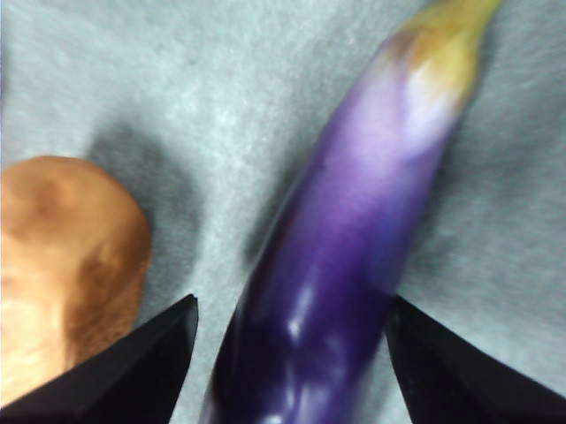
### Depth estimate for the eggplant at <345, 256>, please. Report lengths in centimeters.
Around 9.0 cm.

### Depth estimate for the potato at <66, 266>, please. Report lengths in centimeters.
Around 10.5 cm.

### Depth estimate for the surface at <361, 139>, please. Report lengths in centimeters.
Around 9.0 cm.

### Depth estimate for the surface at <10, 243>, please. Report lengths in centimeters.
Around 10.3 cm.

